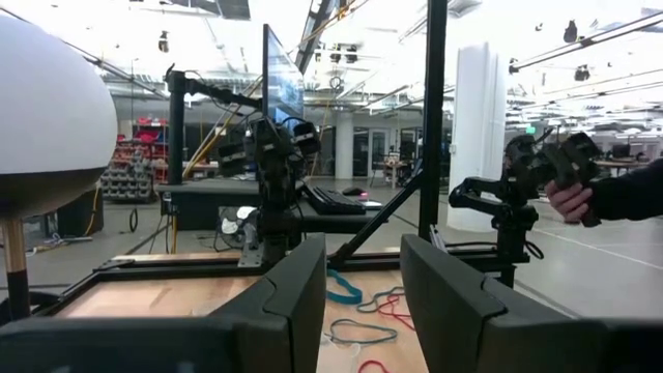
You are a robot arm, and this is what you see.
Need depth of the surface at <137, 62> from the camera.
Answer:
about 420 cm
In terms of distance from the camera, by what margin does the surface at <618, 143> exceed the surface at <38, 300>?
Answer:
about 374 cm
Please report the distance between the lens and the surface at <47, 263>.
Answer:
about 239 cm
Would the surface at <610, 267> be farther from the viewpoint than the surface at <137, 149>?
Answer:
no
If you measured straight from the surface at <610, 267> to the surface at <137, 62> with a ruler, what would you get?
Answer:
about 535 cm
